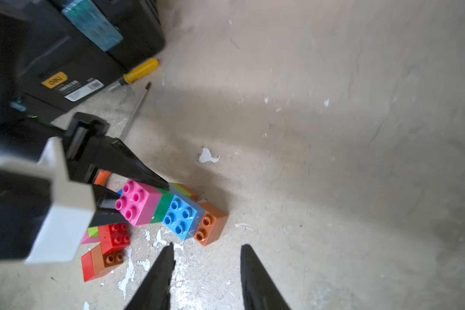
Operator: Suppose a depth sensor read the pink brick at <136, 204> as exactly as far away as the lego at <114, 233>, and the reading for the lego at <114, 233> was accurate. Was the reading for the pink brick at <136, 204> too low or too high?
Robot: too high
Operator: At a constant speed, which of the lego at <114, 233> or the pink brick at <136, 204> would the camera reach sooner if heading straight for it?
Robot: the pink brick
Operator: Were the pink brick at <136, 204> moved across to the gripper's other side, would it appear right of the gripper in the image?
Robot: yes
